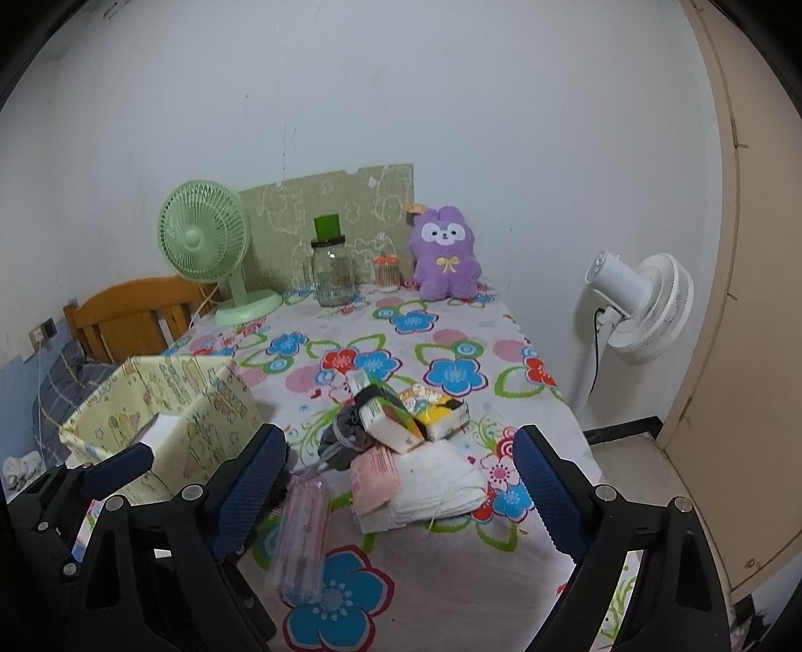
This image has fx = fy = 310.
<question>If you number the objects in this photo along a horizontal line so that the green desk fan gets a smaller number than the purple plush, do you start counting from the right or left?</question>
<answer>Left.</answer>
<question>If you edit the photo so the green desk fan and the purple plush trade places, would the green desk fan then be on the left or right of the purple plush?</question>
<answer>Right.</answer>
